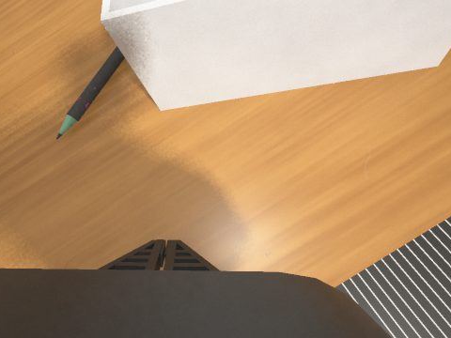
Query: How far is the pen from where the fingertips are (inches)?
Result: approximately 4.2 inches
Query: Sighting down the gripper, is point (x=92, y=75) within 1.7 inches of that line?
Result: no
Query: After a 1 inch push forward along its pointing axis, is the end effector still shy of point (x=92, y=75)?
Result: yes
